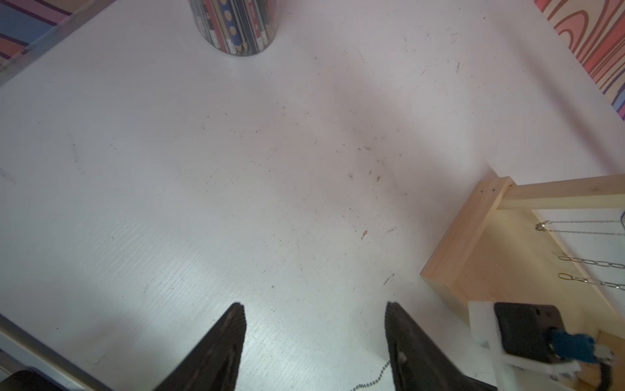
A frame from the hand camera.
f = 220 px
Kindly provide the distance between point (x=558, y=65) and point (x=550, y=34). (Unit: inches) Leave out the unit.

2.0

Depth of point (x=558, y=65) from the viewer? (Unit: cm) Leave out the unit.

35.7

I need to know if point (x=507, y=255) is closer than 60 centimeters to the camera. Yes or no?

Yes

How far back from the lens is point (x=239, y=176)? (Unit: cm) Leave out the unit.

21.7

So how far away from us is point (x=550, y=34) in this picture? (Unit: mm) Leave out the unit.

359

